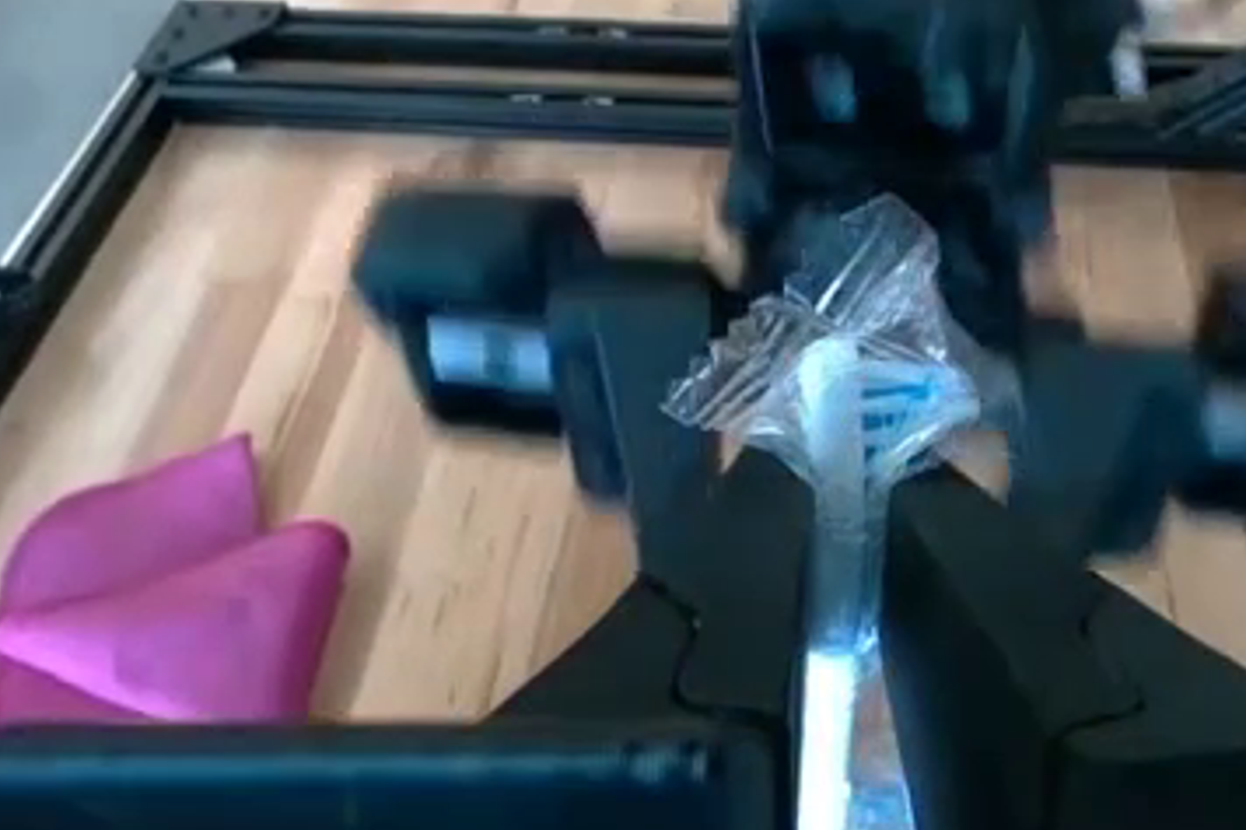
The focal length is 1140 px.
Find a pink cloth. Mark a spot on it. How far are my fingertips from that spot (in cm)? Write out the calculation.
Where the fingertips would meet: at (840, 515), depth ≈ 11.0 cm
Pink cloth: at (162, 604), depth ≈ 39.2 cm
Forward = object depth - fingertip depth = 39.2 - 11.0 = 28.2 cm
Right of the fingertips ≈ -20.9 cm
Down from the fingertips ≈ 8.1 cm
Straight-line distance = sqrt(forward^2 + right^2 + down^2) = sqrt(28.2^2 + (-20.9)^2 + 8.1^2) = 36.0 cm
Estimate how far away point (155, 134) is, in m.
0.58
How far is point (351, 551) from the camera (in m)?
0.43
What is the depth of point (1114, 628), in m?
0.07
